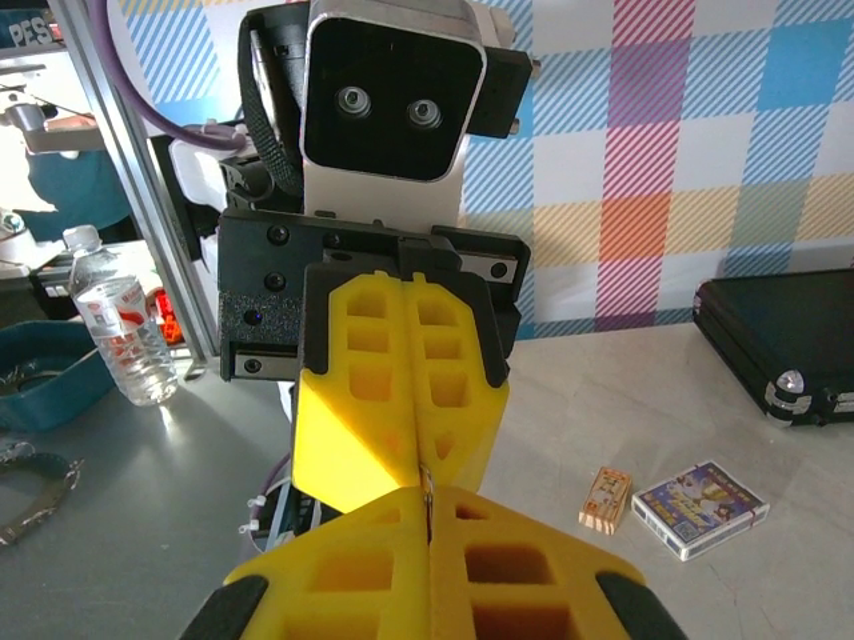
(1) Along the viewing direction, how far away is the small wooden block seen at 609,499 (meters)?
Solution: 0.449 meters
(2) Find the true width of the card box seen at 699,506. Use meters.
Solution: 0.061 meters
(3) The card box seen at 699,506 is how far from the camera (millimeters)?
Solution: 428 millimeters
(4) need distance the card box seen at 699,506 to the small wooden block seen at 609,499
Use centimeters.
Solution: 7.1 centimeters
